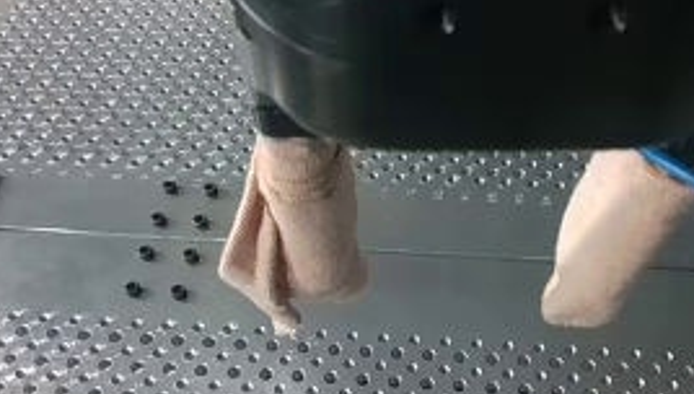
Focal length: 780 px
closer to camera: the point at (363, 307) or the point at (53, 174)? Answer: The point at (363, 307).
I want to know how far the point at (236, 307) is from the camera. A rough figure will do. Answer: 52 cm.
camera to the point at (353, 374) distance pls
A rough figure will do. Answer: 49 cm.
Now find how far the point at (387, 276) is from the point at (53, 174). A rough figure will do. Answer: 27 cm.
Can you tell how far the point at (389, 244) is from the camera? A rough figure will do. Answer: 55 cm.
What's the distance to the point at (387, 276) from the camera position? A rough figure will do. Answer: 53 cm.
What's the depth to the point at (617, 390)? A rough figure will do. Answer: 46 cm.
